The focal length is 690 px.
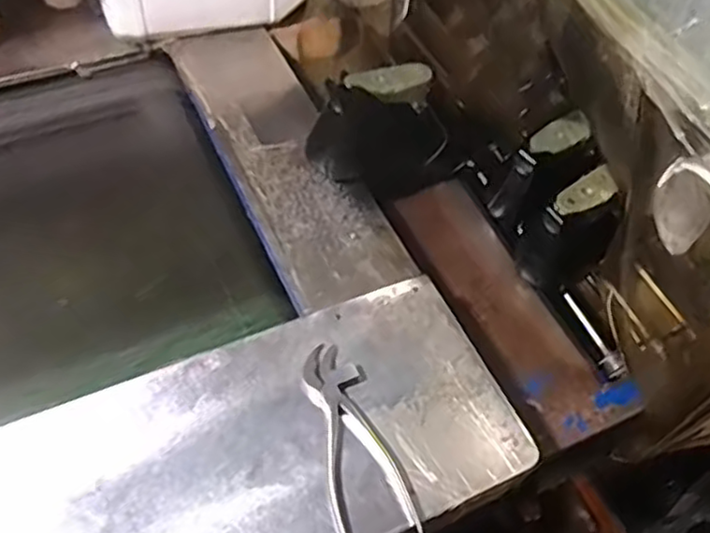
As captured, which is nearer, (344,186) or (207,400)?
(207,400)

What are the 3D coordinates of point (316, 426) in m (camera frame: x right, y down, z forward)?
(-0.033, 0.141, 0.609)

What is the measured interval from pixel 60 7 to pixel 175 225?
451mm

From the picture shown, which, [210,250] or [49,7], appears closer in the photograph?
[210,250]

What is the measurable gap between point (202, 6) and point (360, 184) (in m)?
0.34

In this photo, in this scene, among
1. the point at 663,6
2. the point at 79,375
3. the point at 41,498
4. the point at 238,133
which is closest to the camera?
the point at 663,6

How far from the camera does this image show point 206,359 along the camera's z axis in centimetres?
63.4

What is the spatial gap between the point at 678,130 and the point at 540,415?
1.082ft

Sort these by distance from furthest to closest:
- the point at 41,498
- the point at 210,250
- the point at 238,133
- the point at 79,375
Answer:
1. the point at 238,133
2. the point at 210,250
3. the point at 79,375
4. the point at 41,498

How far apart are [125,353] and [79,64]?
44.2cm

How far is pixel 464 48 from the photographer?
0.86 metres

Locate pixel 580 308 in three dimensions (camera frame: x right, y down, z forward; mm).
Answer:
(267, 49, 799)

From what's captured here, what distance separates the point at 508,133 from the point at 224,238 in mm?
399

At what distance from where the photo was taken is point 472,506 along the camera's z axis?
57.7 centimetres

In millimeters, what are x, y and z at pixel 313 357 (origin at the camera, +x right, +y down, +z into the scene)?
(-37, 84, 643)

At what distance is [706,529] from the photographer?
0.86 m

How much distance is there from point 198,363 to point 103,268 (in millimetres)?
183

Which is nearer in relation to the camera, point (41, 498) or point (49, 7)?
point (41, 498)

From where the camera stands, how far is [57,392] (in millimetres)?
669

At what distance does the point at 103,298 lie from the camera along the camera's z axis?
2.370 ft

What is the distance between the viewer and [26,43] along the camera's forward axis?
0.94 metres

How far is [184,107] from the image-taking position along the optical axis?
0.90 meters

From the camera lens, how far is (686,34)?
0.44 m
